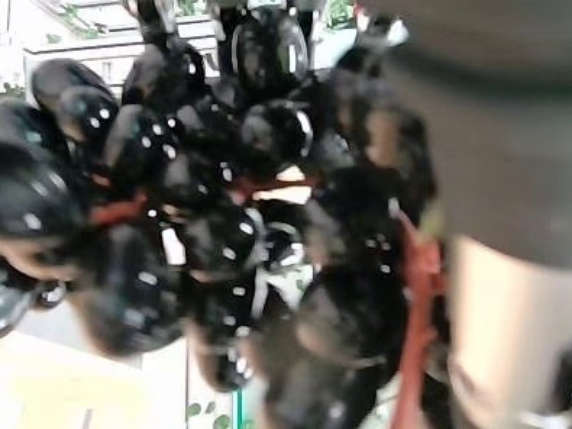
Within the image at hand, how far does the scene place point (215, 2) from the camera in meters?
0.14

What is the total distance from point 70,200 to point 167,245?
0.02 meters

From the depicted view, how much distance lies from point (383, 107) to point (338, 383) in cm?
6.1

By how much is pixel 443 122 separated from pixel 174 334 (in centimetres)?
8.4

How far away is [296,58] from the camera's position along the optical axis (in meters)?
0.13

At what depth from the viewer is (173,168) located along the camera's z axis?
0.369 feet

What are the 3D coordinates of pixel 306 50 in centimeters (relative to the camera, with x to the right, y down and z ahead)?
(0.6, -5.2, 14.3)

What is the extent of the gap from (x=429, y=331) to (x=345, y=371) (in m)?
0.02

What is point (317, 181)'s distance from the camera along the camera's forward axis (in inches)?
4.20

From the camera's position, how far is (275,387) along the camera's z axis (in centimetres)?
10.9

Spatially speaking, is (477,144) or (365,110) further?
(365,110)

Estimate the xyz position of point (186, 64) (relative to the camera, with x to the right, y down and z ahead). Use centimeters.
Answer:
(-3.0, -4.5, 13.3)

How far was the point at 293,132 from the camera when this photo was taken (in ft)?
0.37

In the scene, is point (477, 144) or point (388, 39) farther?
point (388, 39)

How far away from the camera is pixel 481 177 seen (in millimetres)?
62

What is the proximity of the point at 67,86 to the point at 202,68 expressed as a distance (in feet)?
0.13

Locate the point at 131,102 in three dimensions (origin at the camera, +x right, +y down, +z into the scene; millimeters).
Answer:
(-44, -32, 128)

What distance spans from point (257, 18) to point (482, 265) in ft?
0.33

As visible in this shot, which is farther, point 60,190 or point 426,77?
point 60,190

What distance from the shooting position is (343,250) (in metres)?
0.10

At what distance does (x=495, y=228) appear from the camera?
6.6cm
